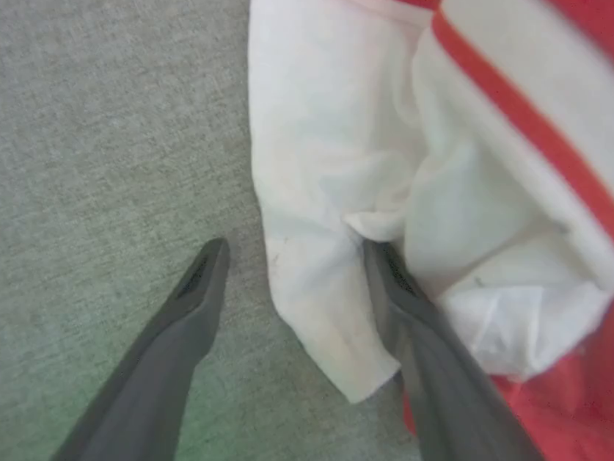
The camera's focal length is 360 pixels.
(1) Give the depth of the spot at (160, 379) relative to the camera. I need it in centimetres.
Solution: It's about 6.3 cm away.
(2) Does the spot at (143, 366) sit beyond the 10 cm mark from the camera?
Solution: No.
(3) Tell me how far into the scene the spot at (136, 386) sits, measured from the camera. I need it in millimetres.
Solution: The spot at (136, 386) sits about 60 mm away.
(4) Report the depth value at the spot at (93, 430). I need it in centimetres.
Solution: Depth: 5.2 cm.
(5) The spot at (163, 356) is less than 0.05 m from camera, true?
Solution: No.
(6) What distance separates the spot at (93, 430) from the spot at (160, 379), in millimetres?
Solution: Best guess: 13 mm.
